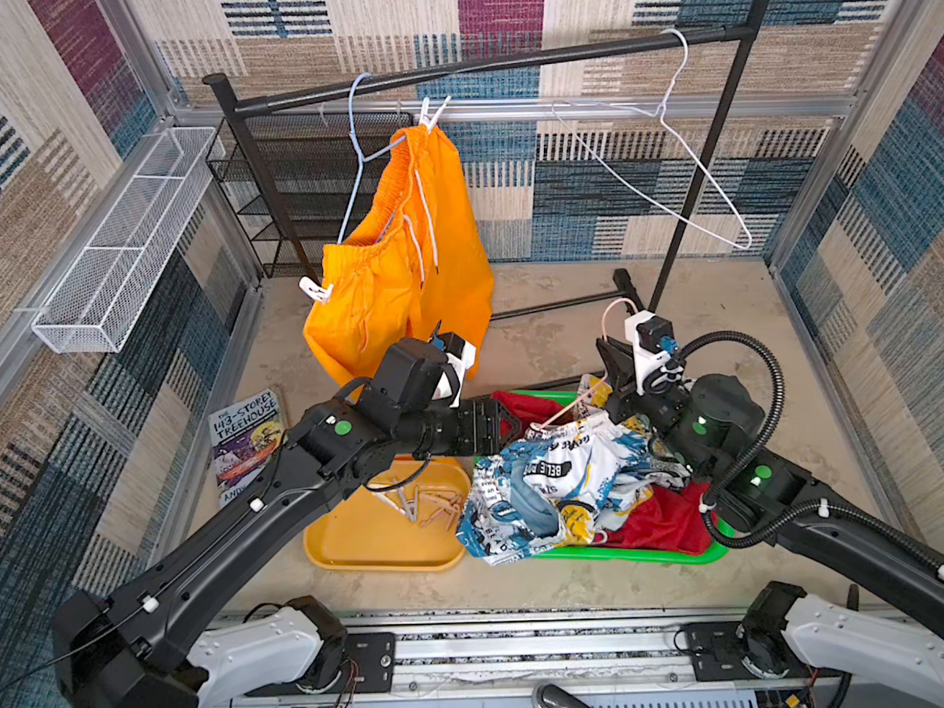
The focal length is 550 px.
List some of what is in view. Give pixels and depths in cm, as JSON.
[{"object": "aluminium base rail", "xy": [645, 674], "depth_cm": 74.2}, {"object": "white wire mesh basket", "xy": [98, 301], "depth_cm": 72.1}]
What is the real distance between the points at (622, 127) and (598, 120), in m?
0.048
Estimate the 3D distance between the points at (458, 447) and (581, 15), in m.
0.685
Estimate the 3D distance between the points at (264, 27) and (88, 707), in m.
0.873
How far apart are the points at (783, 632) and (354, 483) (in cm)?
52.6
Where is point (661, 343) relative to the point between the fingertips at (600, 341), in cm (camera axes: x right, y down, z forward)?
3.9, -0.3, -13.8
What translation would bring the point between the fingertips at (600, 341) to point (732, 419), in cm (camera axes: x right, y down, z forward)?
8.8, 6.7, -19.8
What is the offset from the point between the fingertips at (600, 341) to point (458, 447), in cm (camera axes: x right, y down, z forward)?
-18.1, 12.0, -8.5
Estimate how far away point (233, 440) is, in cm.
94.2
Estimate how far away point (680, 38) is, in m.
0.640
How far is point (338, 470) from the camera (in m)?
0.484
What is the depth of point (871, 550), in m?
0.480
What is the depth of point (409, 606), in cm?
79.9
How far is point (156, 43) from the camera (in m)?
0.873
